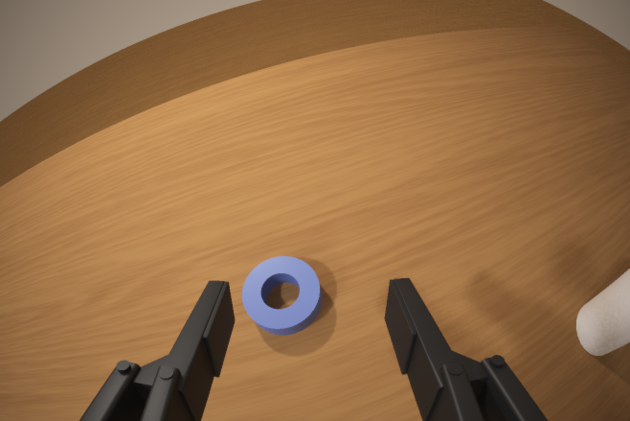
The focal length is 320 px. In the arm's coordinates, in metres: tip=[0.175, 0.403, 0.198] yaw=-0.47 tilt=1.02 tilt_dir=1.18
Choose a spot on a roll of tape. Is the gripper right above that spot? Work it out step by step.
Roll of tape: at (277, 276)
Going straight down, the gripper lands at: (330, 356)
Offset right in the picture ≈ -0.041 m
Offset up in the picture ≈ 0.067 m
Picture right, in the arm's axes = (cos(yaw), sin(yaw)) = (cos(-0.47), sin(-0.47)) = (0.892, -0.453)
Picture up, in the arm's axes = (-sin(yaw), cos(yaw)) = (0.453, 0.892)
Move = offset right · picture right + offset up · picture up = -0.041 · (0.892, -0.453) + 0.067 · (0.453, 0.892) = (-0.006, 0.078) m
New position = tip + move = (0.175, 0.403) + (-0.006, 0.078) = (0.169, 0.481) m
Distance to move = √((-0.006)² + 0.078²) = 0.078 m
Lined up (within 0.02 m)? 0.078 ≥ 0.02, so no
